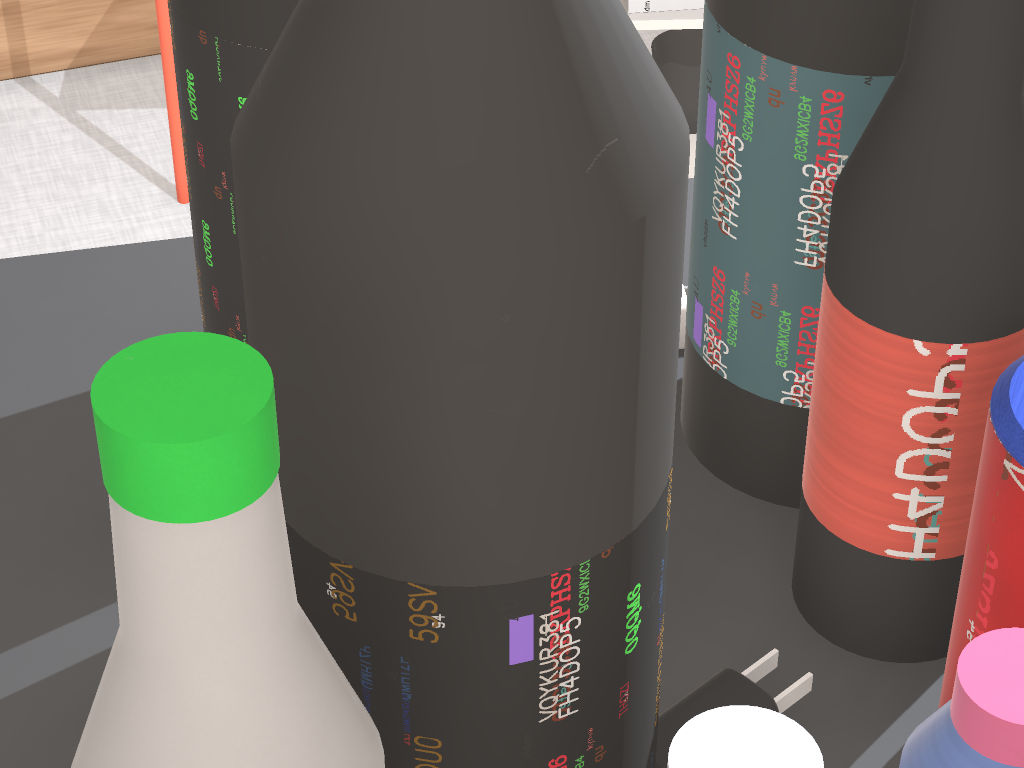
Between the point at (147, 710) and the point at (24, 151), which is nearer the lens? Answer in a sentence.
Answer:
The point at (147, 710) is closer to the camera.
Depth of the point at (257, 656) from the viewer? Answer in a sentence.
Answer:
That's 39 cm.
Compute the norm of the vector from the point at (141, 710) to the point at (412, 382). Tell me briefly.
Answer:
Roughly 8 cm.
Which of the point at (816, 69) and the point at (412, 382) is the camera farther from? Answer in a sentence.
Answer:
The point at (816, 69) is farther.
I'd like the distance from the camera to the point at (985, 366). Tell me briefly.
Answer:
57 cm.
